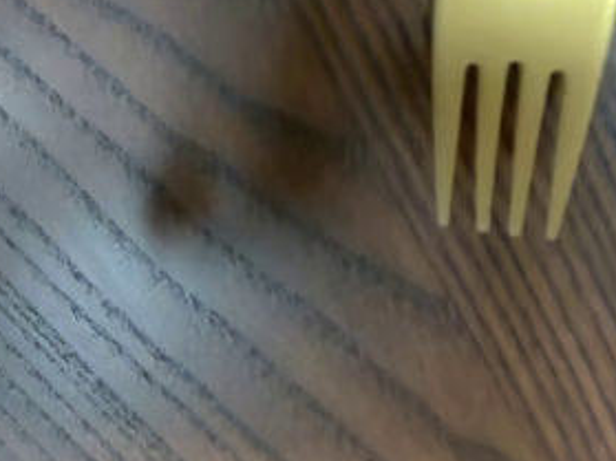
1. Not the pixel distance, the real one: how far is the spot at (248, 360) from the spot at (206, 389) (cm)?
They're about 1.1 cm apart.
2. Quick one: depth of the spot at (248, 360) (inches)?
I'd estimate 5.3 in.
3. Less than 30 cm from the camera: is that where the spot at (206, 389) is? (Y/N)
Y.
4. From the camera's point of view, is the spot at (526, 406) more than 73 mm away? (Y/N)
Y.
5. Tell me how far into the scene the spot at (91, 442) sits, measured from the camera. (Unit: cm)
The spot at (91, 442) sits about 14.5 cm away.
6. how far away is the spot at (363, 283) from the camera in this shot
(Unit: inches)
That's 4.9 in.
